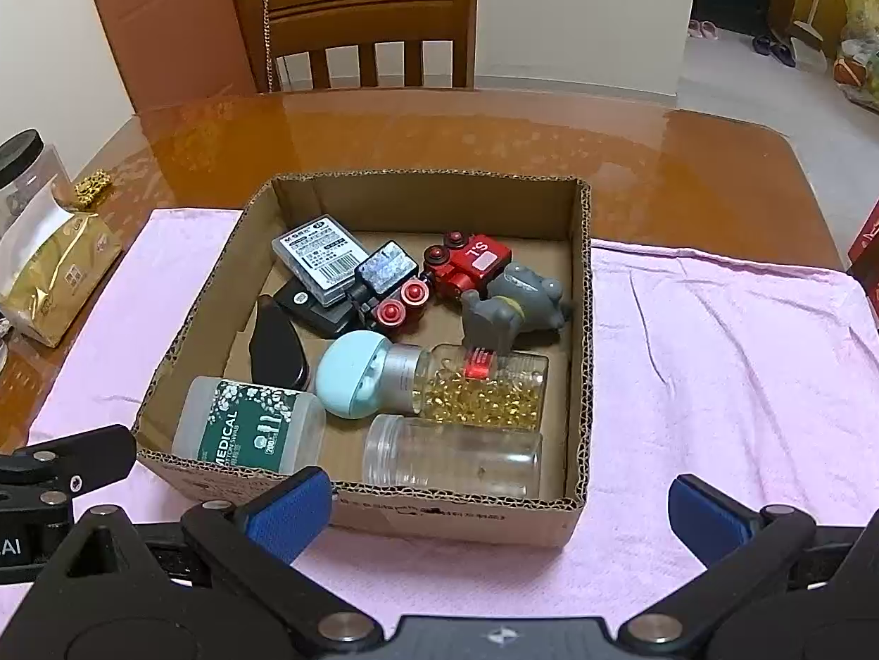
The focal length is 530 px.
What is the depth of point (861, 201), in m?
1.696
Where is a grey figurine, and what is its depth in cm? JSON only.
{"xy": [525, 301], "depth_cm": 32.0}
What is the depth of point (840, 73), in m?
2.398
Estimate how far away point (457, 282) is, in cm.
35.1
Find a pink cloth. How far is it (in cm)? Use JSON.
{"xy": [748, 377], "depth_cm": 34.6}
